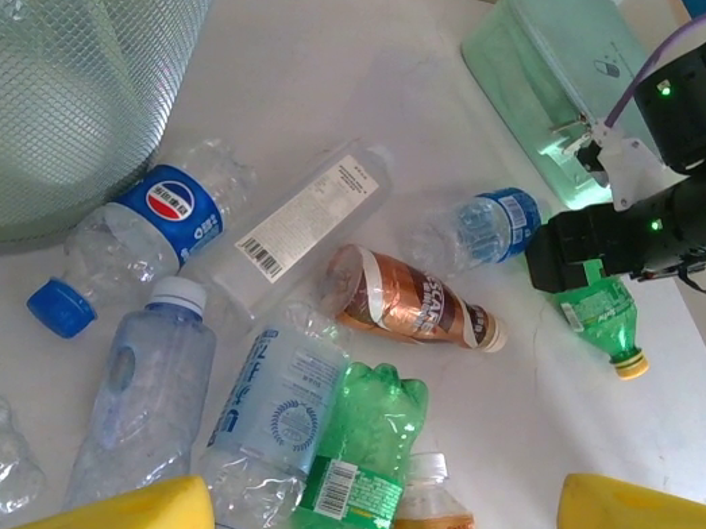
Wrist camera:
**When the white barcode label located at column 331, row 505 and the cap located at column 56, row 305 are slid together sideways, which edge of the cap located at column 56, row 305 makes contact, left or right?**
right

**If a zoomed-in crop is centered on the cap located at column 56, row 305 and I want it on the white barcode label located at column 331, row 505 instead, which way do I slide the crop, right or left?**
right

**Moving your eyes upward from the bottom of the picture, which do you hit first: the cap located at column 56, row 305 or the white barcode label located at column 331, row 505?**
the white barcode label

